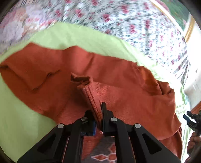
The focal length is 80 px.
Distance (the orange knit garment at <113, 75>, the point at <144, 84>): 129 mm
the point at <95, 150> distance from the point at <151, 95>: 245 mm
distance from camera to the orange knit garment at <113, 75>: 207 mm
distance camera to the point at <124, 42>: 334 mm
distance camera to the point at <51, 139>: 48 mm
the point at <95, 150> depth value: 92 mm
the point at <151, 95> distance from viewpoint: 231 mm
